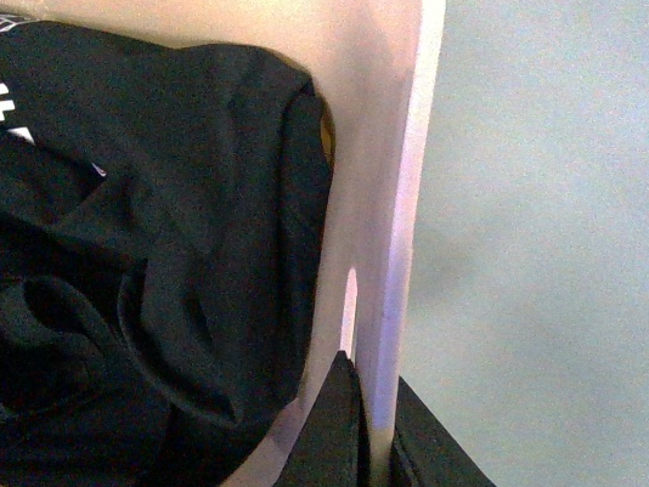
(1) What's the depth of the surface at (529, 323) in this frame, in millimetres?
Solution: 349 mm
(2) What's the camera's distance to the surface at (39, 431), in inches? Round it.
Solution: 9 in
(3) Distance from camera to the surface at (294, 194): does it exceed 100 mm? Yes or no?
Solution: Yes
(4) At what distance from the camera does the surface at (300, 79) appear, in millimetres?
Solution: 203 mm
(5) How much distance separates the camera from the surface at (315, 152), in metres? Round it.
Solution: 0.20 m
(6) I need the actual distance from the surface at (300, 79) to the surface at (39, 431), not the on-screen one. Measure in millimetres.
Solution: 215 mm
